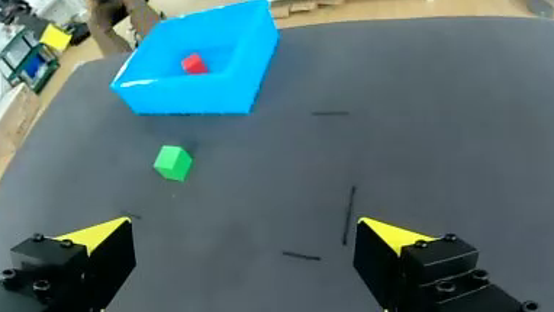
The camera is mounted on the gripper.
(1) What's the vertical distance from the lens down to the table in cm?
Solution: 26.3
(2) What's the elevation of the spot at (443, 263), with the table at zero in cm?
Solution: 17.7
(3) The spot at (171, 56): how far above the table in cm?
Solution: 1.7
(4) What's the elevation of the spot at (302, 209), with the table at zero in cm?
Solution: 0.0
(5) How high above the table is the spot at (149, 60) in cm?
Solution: 4.8
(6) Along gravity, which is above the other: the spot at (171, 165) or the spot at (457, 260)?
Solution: spot at (457, 260)
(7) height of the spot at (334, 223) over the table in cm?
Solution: 0.0
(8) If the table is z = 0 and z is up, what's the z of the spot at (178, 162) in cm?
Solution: 2.1
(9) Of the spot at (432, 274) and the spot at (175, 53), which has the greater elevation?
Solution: spot at (432, 274)
